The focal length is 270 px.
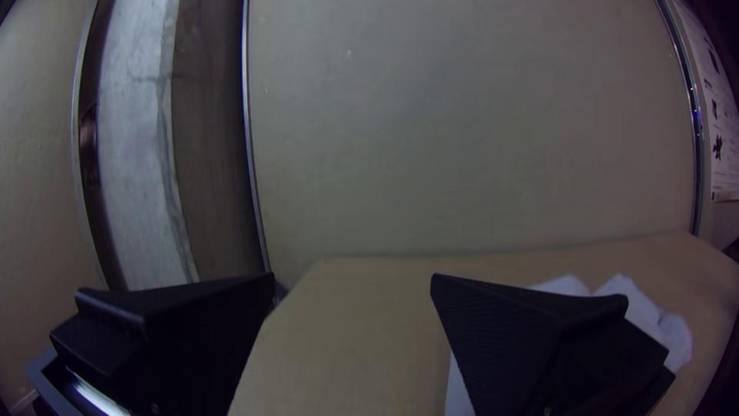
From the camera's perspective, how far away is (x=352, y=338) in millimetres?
300

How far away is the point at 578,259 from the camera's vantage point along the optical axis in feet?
1.31

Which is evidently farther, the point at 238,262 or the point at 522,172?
the point at 238,262

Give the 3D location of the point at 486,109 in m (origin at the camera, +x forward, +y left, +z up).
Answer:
(0.481, -0.280, 0.215)

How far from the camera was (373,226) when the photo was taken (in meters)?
0.59

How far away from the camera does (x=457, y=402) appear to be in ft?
0.60

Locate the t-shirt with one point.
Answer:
(643, 308)

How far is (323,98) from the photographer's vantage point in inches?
21.69

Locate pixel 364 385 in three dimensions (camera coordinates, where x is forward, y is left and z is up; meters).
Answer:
(0.225, -0.012, -0.175)

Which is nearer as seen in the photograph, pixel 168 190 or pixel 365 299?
pixel 365 299

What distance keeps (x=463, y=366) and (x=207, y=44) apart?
70.1cm

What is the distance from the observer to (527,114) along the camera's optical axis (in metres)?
0.46

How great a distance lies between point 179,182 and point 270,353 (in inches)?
15.01

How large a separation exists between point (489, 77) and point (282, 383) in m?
0.64

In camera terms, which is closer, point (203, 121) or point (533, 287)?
point (533, 287)

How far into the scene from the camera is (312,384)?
231 millimetres

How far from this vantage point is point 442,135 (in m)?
0.52

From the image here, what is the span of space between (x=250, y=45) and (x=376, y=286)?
63.7 centimetres
